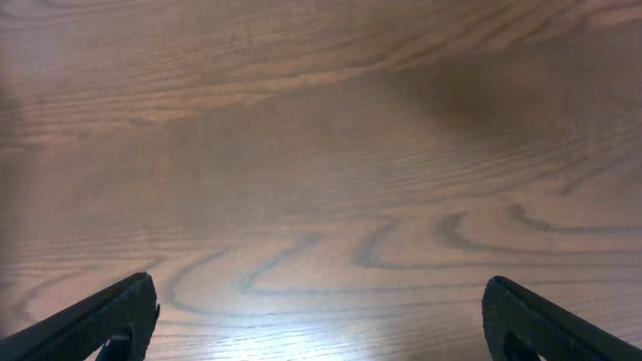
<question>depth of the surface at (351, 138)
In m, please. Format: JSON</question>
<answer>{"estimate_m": 0.401}</answer>
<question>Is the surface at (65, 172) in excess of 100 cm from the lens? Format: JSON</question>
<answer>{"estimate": false}</answer>
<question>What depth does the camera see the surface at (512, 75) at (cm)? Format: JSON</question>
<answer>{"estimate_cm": 38.6}</answer>
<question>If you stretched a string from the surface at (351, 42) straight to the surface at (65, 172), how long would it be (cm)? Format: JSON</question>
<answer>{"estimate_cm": 42.3}</answer>
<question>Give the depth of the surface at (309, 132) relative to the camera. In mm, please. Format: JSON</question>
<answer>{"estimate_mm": 410}</answer>
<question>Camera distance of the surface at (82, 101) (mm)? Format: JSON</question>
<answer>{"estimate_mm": 470}</answer>
